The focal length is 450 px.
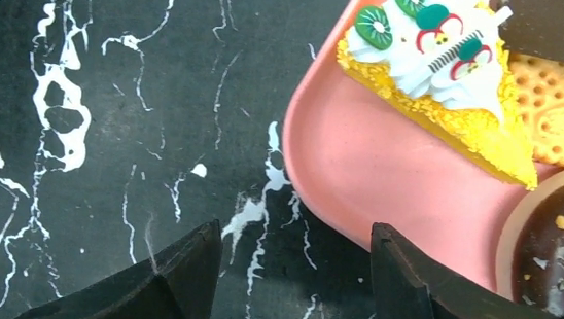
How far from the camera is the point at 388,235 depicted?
0.407 ft

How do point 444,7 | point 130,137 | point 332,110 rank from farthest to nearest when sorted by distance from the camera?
1. point 130,137
2. point 332,110
3. point 444,7

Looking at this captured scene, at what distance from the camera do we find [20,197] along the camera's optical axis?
0.20m

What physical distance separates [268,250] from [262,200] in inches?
0.80

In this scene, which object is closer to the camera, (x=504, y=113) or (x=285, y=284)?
(x=504, y=113)

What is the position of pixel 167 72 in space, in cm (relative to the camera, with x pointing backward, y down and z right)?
(-18.1, -3.4, -4.5)

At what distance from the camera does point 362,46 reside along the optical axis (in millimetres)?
126

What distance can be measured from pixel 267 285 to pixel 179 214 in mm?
45

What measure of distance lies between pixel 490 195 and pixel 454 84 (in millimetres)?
55

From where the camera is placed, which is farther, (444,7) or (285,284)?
(285,284)

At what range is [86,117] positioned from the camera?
0.622 feet

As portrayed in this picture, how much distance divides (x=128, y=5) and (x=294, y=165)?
0.306 feet

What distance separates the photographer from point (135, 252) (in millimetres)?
188

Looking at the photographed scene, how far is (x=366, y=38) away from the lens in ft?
0.40

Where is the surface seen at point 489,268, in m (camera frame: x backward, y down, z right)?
(-0.155, 0.040, 0.076)

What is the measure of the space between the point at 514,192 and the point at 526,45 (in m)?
0.05

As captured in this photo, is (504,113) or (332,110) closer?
(504,113)

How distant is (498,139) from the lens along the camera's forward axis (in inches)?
4.92

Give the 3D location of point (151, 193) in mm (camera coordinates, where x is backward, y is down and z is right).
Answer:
(-185, 14, -53)

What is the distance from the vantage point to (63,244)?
0.20m

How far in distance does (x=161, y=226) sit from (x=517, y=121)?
0.451ft

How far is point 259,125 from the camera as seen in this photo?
0.572 ft

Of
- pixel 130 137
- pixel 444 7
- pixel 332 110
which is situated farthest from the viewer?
pixel 130 137
